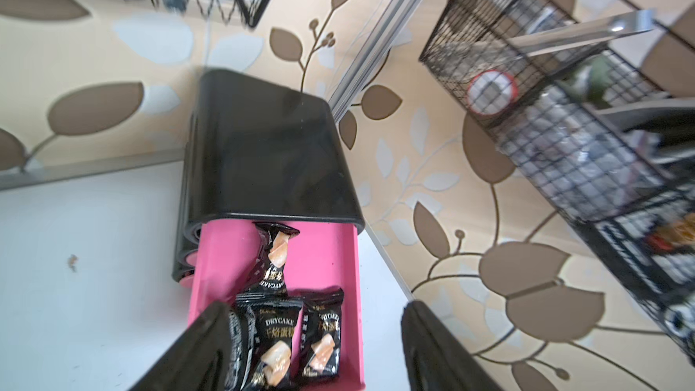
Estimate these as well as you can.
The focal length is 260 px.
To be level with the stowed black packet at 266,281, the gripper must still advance 11.2 cm.
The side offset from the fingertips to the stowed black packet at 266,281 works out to 4.9 cm to the left.
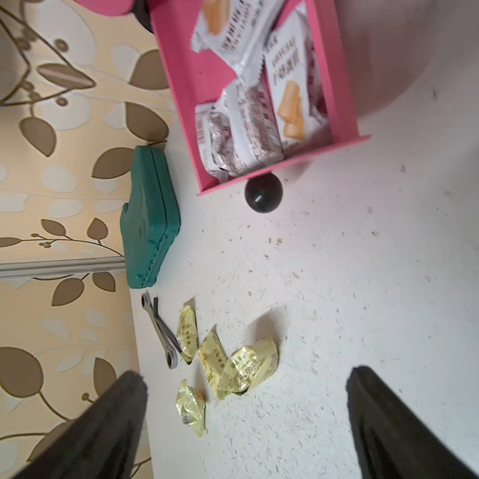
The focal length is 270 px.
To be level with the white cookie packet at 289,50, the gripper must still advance 11.7 cm.
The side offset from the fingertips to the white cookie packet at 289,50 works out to 2.7 cm to the right.
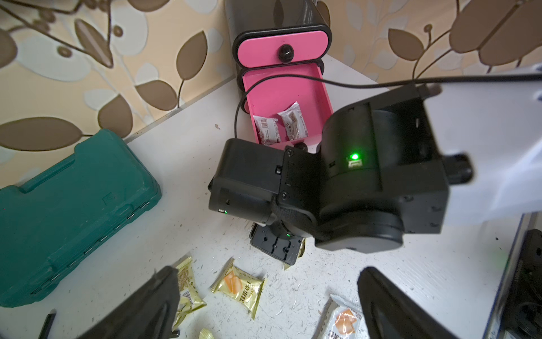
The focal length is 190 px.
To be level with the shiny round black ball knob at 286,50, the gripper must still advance 35.7 cm.
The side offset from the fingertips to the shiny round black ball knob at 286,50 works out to 3.3 cm to the right.
